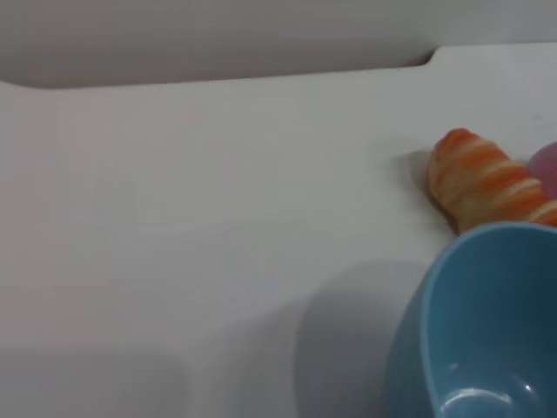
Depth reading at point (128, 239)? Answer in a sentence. Relative to the camera, point (128, 239) sits at a depth of 23.2 cm.
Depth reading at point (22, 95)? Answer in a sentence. Relative to the camera, point (22, 95) sits at a depth of 26.4 cm.
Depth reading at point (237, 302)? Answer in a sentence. Relative to the camera, point (237, 302) sits at a depth of 23.2 cm.
